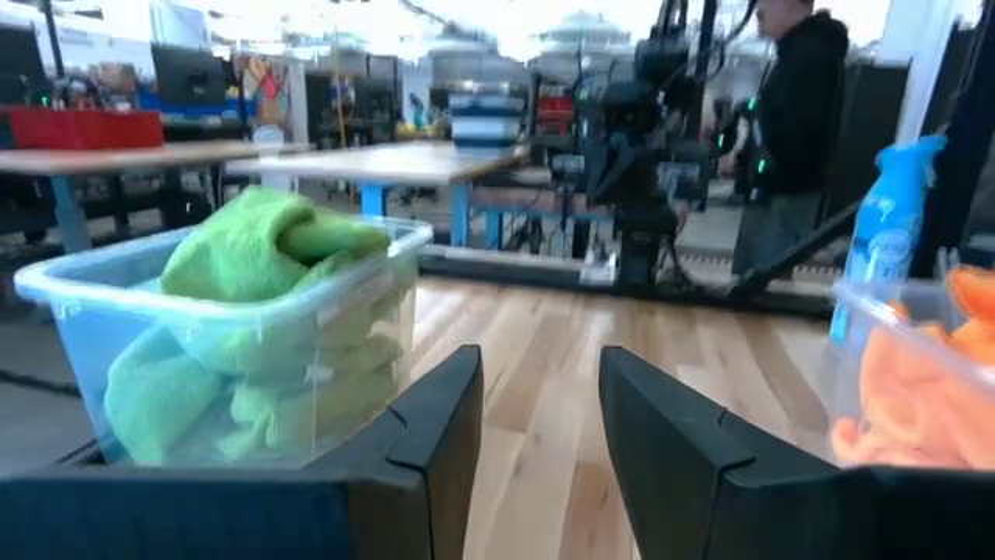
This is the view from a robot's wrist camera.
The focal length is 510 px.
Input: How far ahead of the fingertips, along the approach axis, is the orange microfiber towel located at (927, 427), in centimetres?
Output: Approx. 13.3 centimetres.
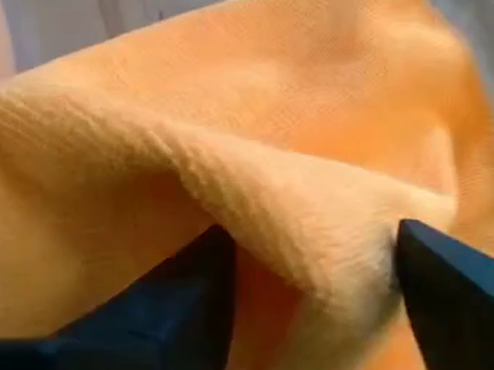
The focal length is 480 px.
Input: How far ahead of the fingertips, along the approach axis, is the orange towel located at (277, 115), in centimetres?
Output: Approx. 4.4 centimetres.
